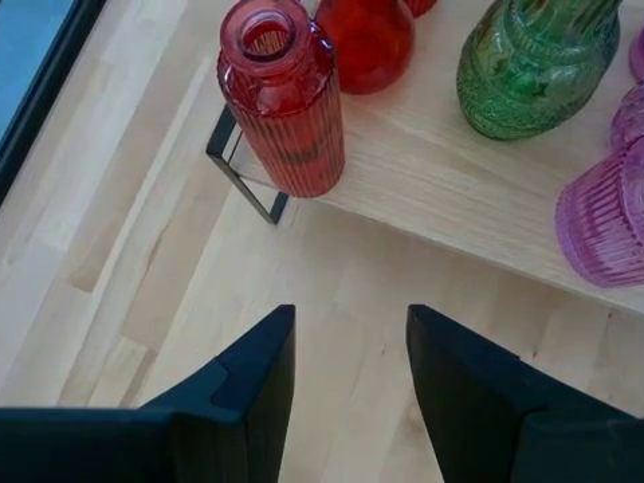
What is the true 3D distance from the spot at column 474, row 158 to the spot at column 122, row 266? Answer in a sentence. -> A straight line from the spot at column 474, row 158 to the spot at column 122, row 266 would be 352 mm long.
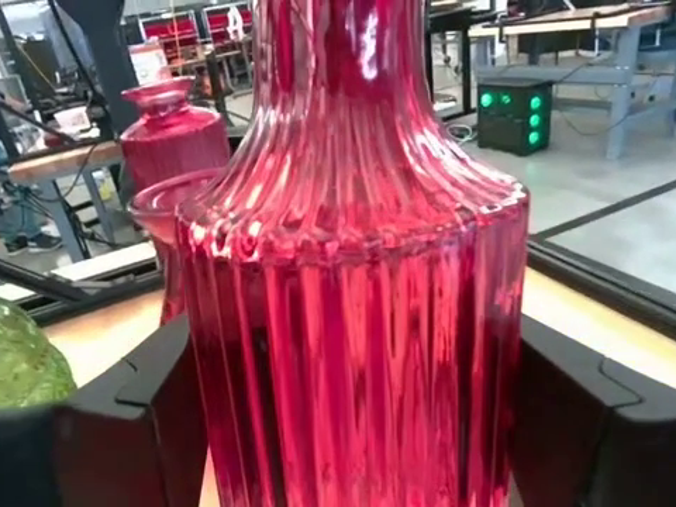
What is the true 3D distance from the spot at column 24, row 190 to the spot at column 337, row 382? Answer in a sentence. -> A straight line from the spot at column 24, row 190 to the spot at column 337, row 382 would be 2064 mm long.
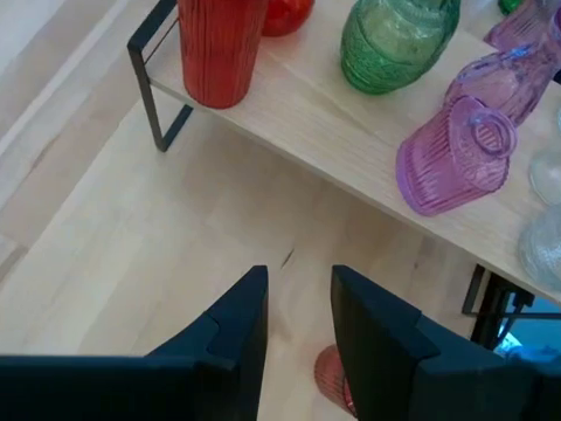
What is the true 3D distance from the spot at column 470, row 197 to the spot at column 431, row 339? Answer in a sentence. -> A straight line from the spot at column 470, row 197 to the spot at column 431, row 339 would be 211 mm long.
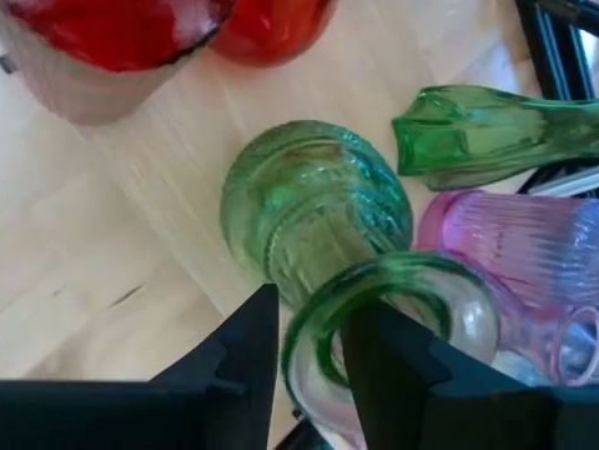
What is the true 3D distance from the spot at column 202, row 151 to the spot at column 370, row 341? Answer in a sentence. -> A straight line from the spot at column 202, row 151 to the spot at column 370, row 341 would be 140 mm long.
